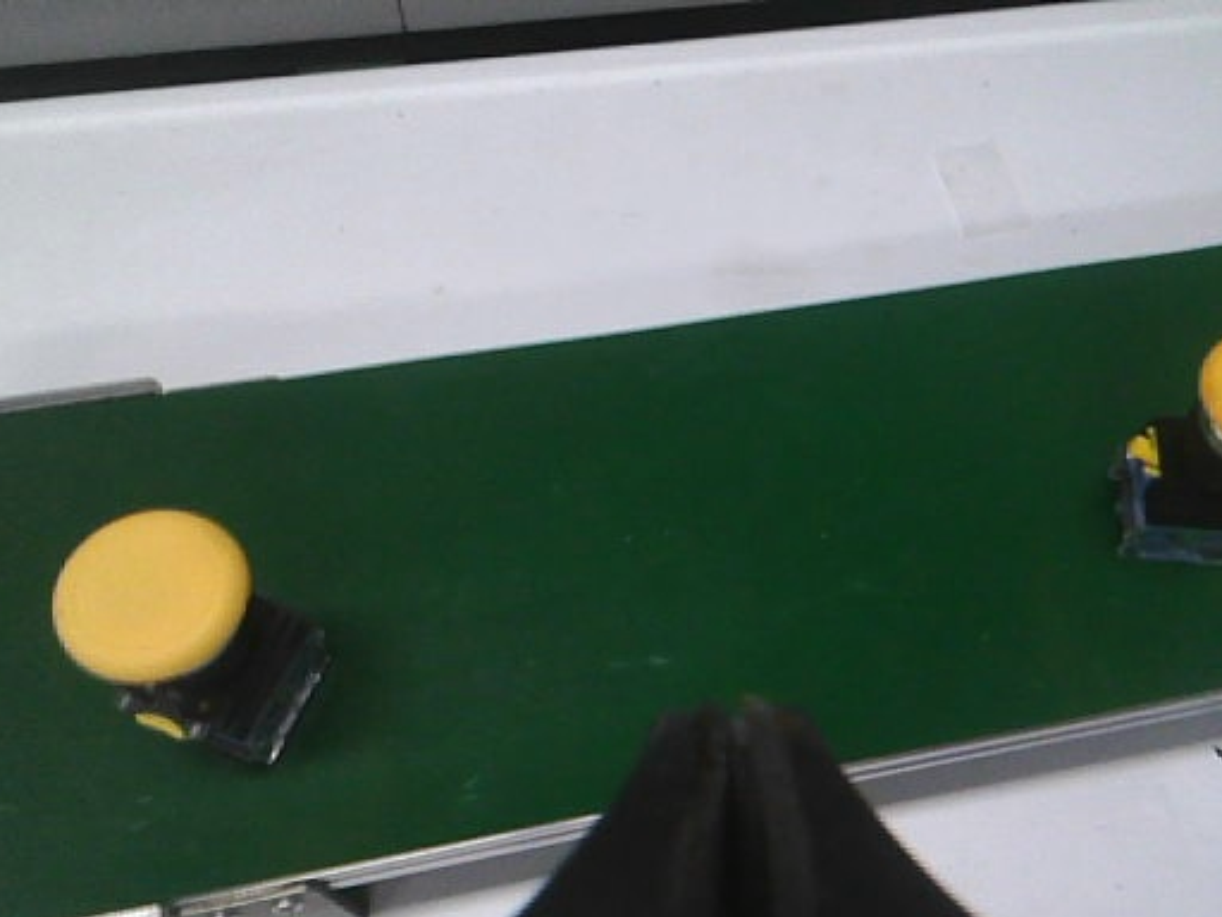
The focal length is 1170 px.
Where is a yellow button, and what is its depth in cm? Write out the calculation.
Pixel: (149, 598)
Edges: (151, 512), (151, 681)
Size in pixels = 681 - 512 = 169 px
Physical size ~ 3.7 cm
Distance = focal length * physical size / size in pixels = 1170 * 3.7 / 169 = 25.6 cm
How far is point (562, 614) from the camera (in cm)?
32.6
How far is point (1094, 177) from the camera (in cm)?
50.5
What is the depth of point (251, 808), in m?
0.30
